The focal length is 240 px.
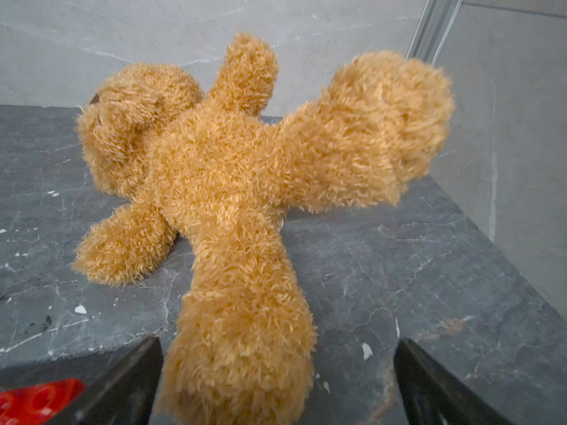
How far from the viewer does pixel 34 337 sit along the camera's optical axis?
0.16 meters

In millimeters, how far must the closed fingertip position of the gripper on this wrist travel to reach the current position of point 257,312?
20

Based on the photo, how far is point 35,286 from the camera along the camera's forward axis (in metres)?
0.18

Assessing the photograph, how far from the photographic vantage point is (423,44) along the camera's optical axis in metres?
0.42

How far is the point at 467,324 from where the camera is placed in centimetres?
19.7

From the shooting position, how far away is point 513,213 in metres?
0.31

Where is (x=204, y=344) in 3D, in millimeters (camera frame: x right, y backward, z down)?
(-32, -97, 50)

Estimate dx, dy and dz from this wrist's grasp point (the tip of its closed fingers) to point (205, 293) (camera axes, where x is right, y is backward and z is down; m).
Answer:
(-0.039, -0.023, -0.014)

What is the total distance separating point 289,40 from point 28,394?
18.48 inches

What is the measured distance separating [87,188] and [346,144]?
28.2 centimetres

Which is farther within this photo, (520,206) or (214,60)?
(214,60)

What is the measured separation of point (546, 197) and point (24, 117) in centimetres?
69.4

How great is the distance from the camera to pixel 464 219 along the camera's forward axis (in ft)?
0.97

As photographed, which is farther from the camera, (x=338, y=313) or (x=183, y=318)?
(x=338, y=313)

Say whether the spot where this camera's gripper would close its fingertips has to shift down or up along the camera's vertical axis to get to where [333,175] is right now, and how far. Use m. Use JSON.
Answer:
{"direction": "up", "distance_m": 0.068}

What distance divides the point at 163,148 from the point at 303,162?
0.401 ft

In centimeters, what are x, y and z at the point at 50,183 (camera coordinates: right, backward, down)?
(-25.3, -25.7, -3.0)

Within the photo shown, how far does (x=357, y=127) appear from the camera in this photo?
10.7 centimetres

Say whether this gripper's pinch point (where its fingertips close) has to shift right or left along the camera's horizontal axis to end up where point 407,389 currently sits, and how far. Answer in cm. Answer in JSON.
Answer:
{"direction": "right", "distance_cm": 4.5}

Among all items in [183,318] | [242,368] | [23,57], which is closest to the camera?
[242,368]

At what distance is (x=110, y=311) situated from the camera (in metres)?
0.17

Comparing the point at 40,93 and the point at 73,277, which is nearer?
the point at 73,277

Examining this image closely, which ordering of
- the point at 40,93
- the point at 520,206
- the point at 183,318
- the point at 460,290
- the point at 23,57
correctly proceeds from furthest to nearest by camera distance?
the point at 40,93
the point at 23,57
the point at 520,206
the point at 460,290
the point at 183,318

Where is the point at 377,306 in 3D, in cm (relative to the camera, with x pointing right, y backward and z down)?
(7.9, -20.0, 7.4)

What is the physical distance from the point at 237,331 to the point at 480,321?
0.21 m

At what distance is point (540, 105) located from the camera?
28.0 cm

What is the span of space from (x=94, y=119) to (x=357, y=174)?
7.70 inches
